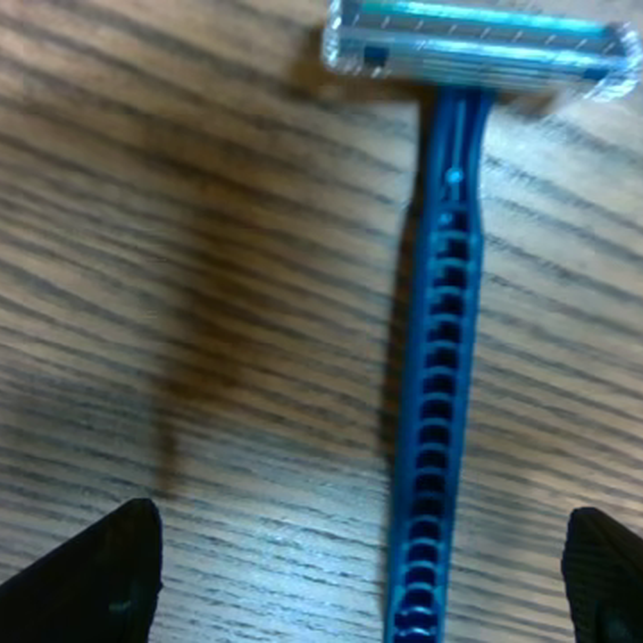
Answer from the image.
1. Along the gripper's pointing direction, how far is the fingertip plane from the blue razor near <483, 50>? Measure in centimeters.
Projected onto the approach axis, the distance from the fingertips to the blue razor near <483, 50> comes to 2.0 centimeters.
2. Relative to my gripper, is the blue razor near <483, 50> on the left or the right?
The side of the gripper that the blue razor near <483, 50> is on is the right.
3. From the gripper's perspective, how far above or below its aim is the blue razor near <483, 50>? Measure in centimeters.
In the end effector frame, the vertical misalignment between the approach axis and the blue razor near <483, 50> is 7.1 centimeters up.
